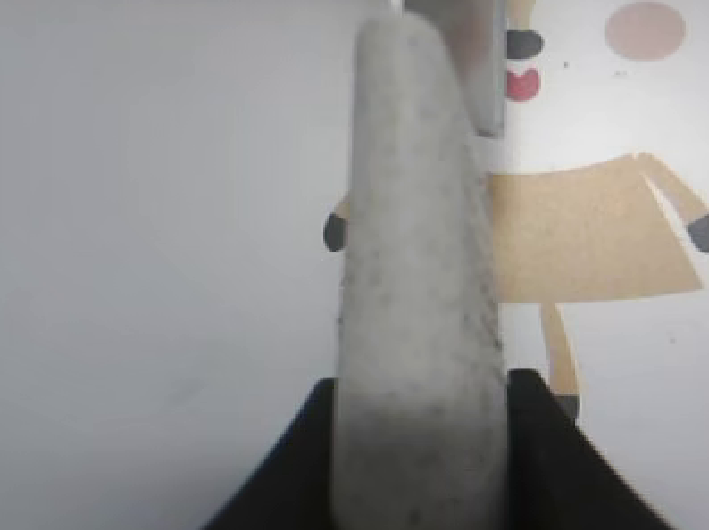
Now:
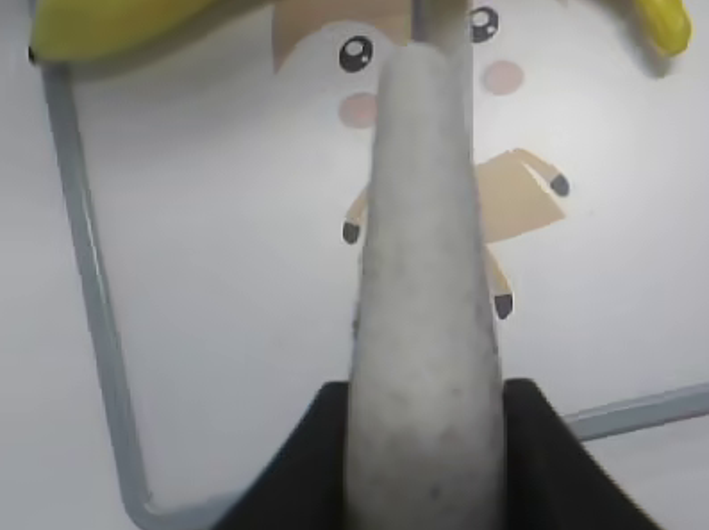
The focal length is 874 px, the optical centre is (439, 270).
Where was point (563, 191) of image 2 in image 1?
[707, 245]
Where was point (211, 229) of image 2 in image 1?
[118, 178]
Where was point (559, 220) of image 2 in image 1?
[691, 290]
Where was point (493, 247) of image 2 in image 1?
[565, 310]
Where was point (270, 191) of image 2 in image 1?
[224, 138]
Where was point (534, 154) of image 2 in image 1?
[673, 170]
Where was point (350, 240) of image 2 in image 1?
[334, 244]
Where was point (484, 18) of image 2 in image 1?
out of view
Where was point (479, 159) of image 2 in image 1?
[575, 159]
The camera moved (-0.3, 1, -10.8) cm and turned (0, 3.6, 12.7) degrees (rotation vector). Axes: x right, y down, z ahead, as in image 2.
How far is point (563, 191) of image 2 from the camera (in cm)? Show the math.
Same point in image 1: (707, 245)
Lens distortion: small
With the camera's turn undone = (707, 245) rotated by (0, -3.6, -12.7) degrees = (637, 194)
Shift in x = 637 − 563 = 74 px
Pixels from centre = 637 − 439 = 198 px
Depth = (focal length × move right − pixels from centre × move ahead) ÷ shift = (874 × (-0.3) − 198 × (-10.8)) ÷ 74 = (-262.2 − (-2138.4)) ÷ 74 = 1876.2 ÷ 74 = 25.4 cm
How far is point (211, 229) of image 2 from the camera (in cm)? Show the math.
Same point in image 1: (118, 178)
Lens distortion: small
With the camera's turn undone = (118, 178) rotated by (0, -3.6, -12.7) degrees = (42, 256)
Shift in x = 42 − 211 = -169 px
Pixels from centre = 42 − 439 = -397 px
Depth = (focal length × move right − pixels from centre × move ahead) ÷ shift = (874 × (-0.3) − (-397) × (-10.8)) ÷ (-169) = (-262.2 − 4287.6) ÷ (-169) = -4549.8 ÷ (-169) = 26.9 cm
